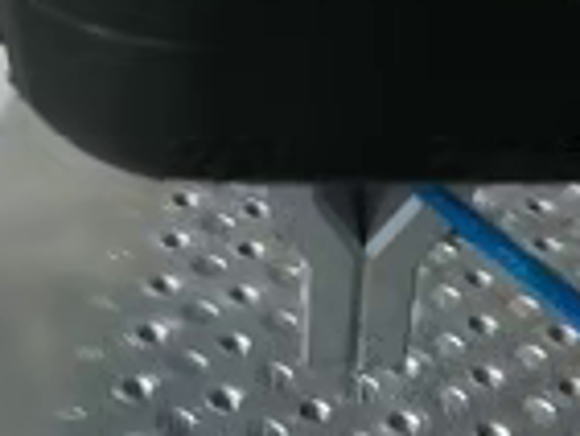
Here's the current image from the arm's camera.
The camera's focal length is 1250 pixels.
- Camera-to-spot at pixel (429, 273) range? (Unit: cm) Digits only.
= 32.7
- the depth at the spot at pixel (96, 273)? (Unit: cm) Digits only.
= 31.2
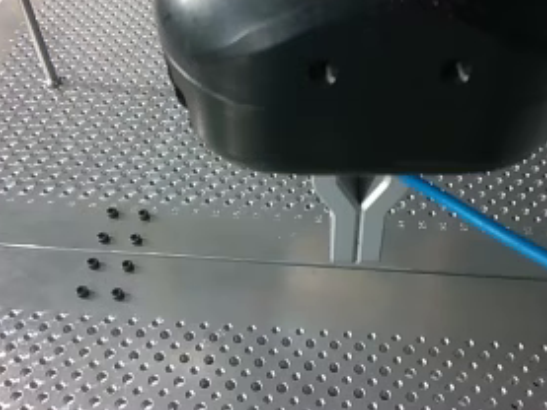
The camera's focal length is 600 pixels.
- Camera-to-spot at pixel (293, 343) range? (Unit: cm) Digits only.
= 48.8
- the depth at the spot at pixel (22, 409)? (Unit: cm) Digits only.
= 46.2
